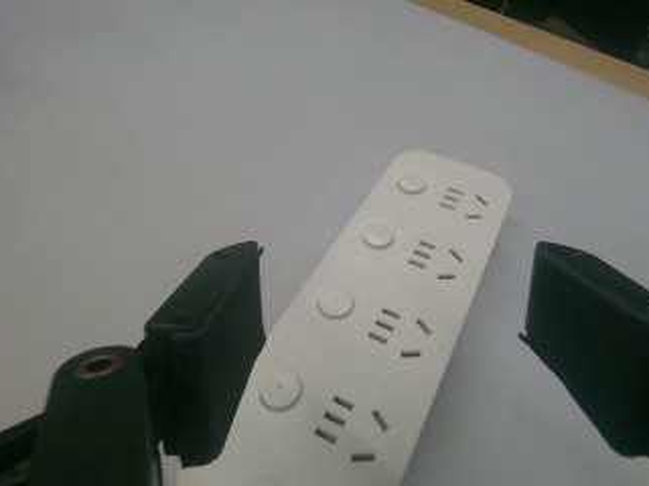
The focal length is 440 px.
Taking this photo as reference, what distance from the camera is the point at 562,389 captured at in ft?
0.627

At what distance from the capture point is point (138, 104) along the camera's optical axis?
1.104ft

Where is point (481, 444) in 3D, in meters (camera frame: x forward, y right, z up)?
(0.176, 0.064, -0.082)

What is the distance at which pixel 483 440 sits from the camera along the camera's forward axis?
0.177m

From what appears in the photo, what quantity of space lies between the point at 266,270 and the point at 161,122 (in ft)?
0.522

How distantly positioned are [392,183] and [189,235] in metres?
0.116

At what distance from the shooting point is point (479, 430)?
180 mm

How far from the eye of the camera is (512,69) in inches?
15.10

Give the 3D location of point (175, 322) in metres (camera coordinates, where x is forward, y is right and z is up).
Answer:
(0.071, -0.023, -0.013)

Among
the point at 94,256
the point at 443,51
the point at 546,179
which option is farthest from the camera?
the point at 443,51

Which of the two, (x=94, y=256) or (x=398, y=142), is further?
(x=398, y=142)

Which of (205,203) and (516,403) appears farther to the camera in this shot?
(205,203)

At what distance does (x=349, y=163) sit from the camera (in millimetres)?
294

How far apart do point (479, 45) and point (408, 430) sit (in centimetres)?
38.5

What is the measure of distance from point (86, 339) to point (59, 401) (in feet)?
0.546

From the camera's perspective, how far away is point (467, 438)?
17.8cm

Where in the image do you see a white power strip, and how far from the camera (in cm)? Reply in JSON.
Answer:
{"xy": [394, 325], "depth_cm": 17.7}

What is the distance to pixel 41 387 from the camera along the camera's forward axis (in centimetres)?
19.1
